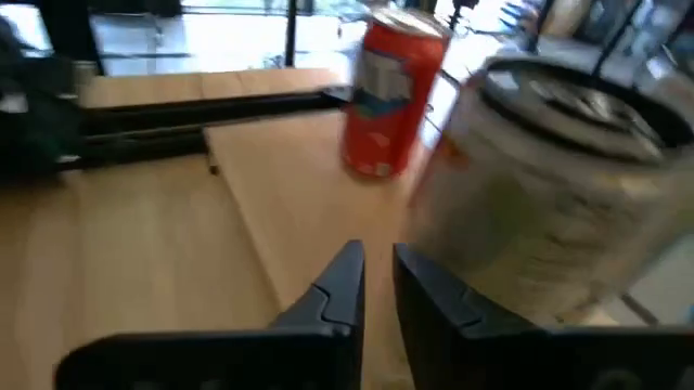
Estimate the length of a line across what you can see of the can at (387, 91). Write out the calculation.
Physical span ≈ 5.4 cm
Edges: (354, 80), (425, 104)
Span in the image = √((425 − 354)² + (104 − 80)²) = 75 px
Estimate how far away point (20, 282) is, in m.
0.229
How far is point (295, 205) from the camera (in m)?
0.264
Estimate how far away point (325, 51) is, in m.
2.833
